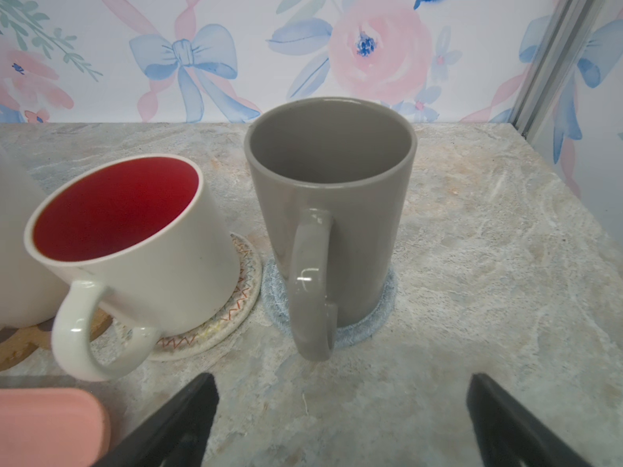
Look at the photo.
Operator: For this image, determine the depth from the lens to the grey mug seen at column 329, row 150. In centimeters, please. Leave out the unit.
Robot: 16.7
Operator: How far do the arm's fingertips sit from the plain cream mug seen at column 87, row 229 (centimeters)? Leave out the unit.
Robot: 18.3
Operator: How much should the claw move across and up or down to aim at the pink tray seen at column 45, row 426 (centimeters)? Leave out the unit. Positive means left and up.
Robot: +17.3, -7.1
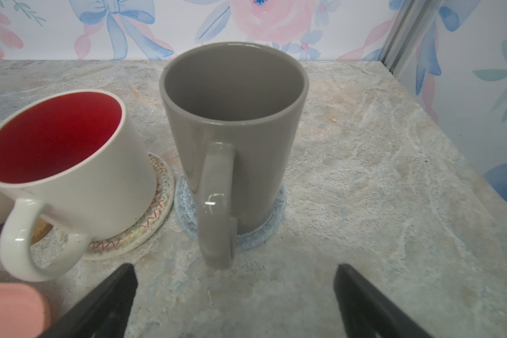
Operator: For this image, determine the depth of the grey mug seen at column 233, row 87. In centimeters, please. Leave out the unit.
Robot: 15.8
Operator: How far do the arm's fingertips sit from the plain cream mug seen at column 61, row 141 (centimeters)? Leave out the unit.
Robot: 17.8
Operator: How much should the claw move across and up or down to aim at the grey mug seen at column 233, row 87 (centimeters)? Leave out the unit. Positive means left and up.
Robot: +0.5, +5.9
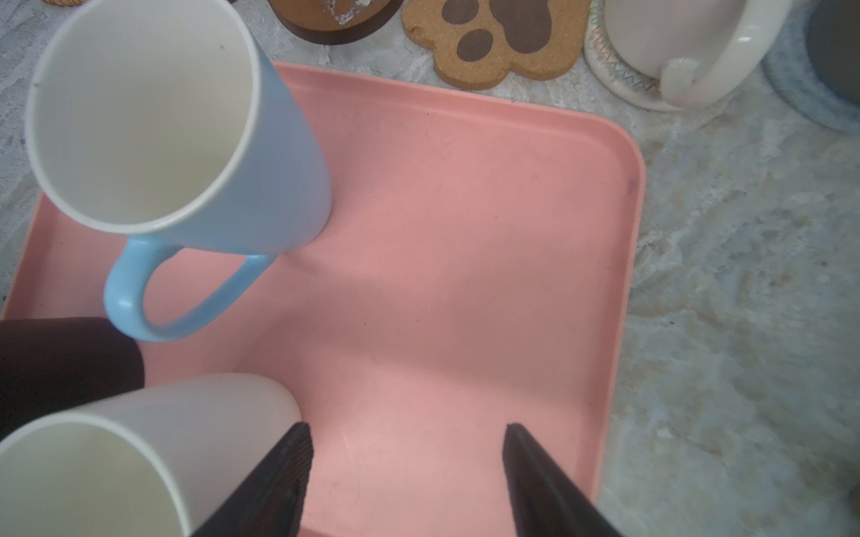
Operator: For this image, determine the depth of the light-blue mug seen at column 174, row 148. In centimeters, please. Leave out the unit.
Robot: 14.8
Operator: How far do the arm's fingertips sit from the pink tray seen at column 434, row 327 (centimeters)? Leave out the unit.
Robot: 9.6
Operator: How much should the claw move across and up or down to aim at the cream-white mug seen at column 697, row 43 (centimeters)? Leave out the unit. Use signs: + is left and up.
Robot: -14.6, +11.5
